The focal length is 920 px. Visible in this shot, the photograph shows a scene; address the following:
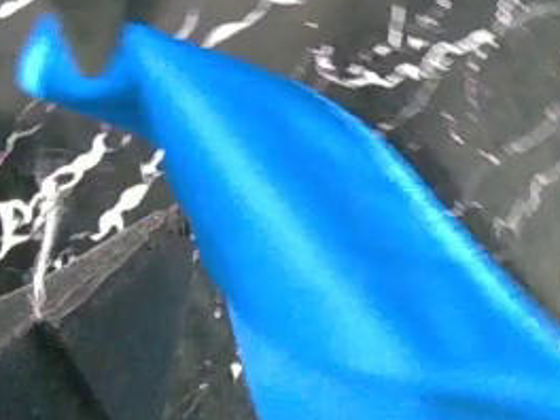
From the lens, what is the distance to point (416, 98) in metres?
0.374

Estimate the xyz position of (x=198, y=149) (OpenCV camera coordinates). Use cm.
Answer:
(-2.7, -2.1, 32.2)

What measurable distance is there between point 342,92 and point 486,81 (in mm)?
65

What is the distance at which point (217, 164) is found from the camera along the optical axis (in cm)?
31.6

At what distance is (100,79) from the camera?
1.160 feet

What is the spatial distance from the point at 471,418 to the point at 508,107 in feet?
0.459

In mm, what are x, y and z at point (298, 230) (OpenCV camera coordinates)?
(7, 6, 296)

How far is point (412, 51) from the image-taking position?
0.377 m

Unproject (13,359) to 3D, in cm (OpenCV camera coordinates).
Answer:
(-2.4, 1.4, 9.2)

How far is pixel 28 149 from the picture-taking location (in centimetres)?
48.3

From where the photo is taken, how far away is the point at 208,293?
414 mm

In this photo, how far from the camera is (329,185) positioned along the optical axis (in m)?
0.305

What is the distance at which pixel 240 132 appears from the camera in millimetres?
316

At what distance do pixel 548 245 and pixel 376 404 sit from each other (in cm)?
10.5

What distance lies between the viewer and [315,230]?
0.295 metres
